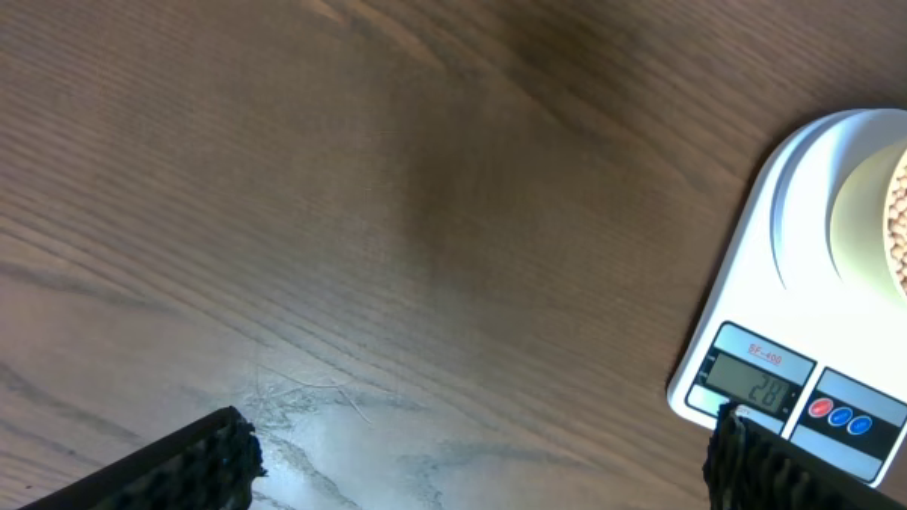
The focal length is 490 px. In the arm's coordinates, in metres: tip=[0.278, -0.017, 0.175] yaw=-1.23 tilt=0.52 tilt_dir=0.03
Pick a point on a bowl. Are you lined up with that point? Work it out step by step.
Bowl: at (860, 208)
Where the gripper would land: (428, 345)
Offset right in the picture ≈ 0.212 m
Offset up in the picture ≈ 0.073 m
Picture right, in the arm's axes = (cos(yaw), sin(yaw)) = (cos(-1.23), sin(-1.23)) = (0.334, -0.942)
Picture up, in the arm's axes = (-sin(yaw), cos(yaw)) = (0.942, 0.334)
Move = offset right × picture right + offset up × picture up = 0.212 × (0.334, -0.942) + 0.073 × (0.942, 0.334) = (0.140, -0.175) m
New position = tip + move = (0.278, -0.017) + (0.140, -0.175) = (0.418, -0.192) m
Distance to move = √(0.140² + (-0.175)²) = 0.224 m
Lined up (within 0.02 m)? 0.224 ≥ 0.02, so no
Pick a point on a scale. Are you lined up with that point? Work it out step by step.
Scale: at (806, 352)
Where the gripper would land: (428, 345)
Offset right in the picture ≈ 0.221 m
Offset up in the picture ≈ -0.004 m
Picture right, in the arm's axes = (cos(yaw), sin(yaw)) = (cos(-1.23), sin(-1.23)) = (0.334, -0.942)
Picture up, in the arm's axes = (-sin(yaw), cos(yaw)) = (0.942, 0.334)
Move = offset right × picture right + offset up × picture up = 0.221 × (0.334, -0.942) + (-0.004) × (0.942, 0.334) = (0.070, -0.210) m
New position = tip + move = (0.278, -0.017) + (0.070, -0.210) = (0.348, -0.227) m
Distance to move = √(0.070² + (-0.210)²) = 0.221 m
Lined up (within 0.02 m)? 0.221 ≥ 0.02, so no
